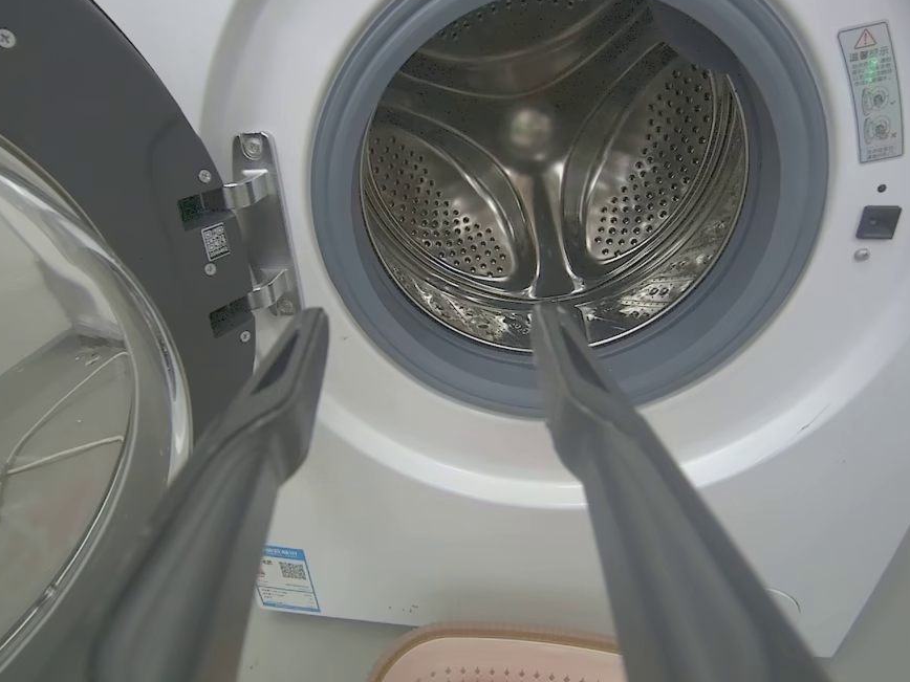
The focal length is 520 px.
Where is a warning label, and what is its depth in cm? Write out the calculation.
Position in the image: (866, 41)
Opposite edges: (862, 25), (886, 158)
Span in pixels = √((886 - 862)² + (158 - 25)²) = 135 px
Real span ≈ 8.1 cm
Distance = focal length · real span / span in pixels = 520 · 8.1 / 135 = 31.2 cm
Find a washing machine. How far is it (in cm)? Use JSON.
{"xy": [782, 191], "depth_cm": 32.7}
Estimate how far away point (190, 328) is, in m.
0.320
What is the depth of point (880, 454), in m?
0.383
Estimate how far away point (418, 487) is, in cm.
45.9
